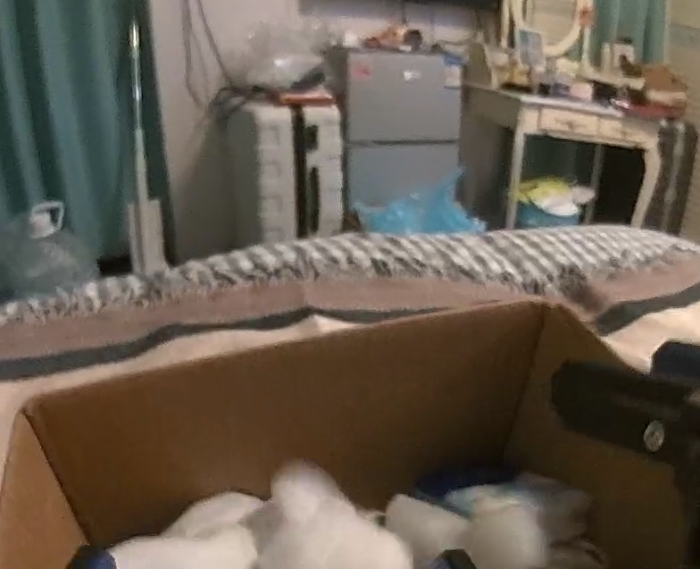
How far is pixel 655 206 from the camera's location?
2.108 metres

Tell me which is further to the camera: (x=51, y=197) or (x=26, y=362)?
(x=51, y=197)

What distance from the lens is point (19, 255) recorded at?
1.332 meters

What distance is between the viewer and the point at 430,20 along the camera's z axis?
1915 millimetres

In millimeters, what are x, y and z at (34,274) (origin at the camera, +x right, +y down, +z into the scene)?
(-842, -62, 1321)

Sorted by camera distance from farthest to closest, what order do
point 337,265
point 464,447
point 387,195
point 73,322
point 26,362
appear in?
point 387,195
point 337,265
point 73,322
point 26,362
point 464,447

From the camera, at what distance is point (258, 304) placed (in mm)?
374

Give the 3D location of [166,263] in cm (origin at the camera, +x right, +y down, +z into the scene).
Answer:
(-67.7, -9.2, 198.3)

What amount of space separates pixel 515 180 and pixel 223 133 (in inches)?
40.11

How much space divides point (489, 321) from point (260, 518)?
0.388ft

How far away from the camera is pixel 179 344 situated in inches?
13.03

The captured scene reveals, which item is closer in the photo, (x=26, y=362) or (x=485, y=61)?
(x=26, y=362)

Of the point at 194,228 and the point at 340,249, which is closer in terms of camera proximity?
the point at 340,249

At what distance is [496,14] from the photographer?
6.391 ft

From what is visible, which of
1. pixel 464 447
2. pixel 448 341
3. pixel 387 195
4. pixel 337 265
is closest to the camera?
pixel 448 341

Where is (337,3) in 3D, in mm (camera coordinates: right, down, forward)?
(-6, -1017, 1792)

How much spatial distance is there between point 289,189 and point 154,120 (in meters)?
0.596

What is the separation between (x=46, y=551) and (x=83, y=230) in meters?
1.943

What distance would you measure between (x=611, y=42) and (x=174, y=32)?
1779mm

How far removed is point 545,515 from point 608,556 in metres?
0.035

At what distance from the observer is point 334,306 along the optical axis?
1.244 feet

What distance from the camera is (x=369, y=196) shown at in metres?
1.721

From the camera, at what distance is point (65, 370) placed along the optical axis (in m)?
0.310
